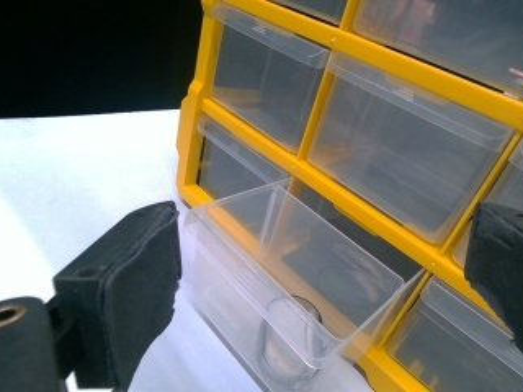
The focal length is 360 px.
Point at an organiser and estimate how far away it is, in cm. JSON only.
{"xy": [406, 147], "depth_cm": 21.8}
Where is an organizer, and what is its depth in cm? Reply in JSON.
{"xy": [339, 147], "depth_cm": 25.0}
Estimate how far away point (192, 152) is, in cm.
35.4
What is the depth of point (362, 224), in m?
0.251
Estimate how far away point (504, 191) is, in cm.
18.7
